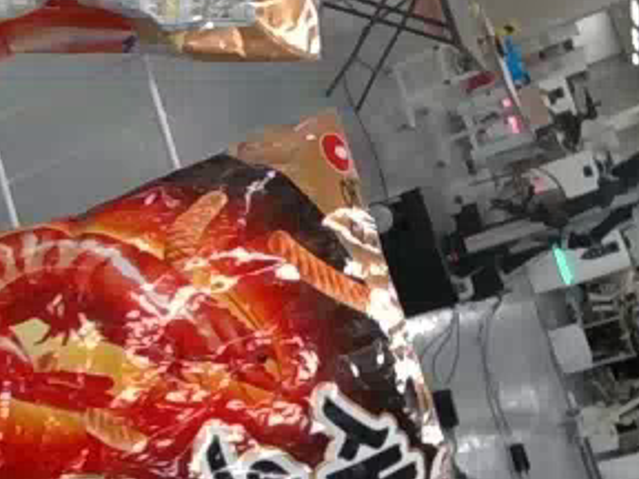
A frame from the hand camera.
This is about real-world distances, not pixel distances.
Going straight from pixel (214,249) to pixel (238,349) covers 1.2 inches.
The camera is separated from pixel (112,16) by 11.8 inches.
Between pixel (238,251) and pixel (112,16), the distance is 3.8 inches.
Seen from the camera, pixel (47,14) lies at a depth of 11.5 inches.
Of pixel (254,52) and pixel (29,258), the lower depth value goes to pixel (29,258).
